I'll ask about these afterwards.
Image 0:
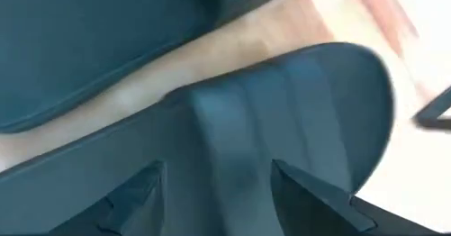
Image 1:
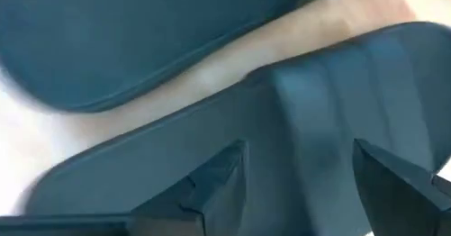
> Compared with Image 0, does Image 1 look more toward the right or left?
left
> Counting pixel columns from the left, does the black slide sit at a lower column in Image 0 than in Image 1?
yes
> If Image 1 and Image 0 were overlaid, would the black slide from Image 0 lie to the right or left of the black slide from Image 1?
left
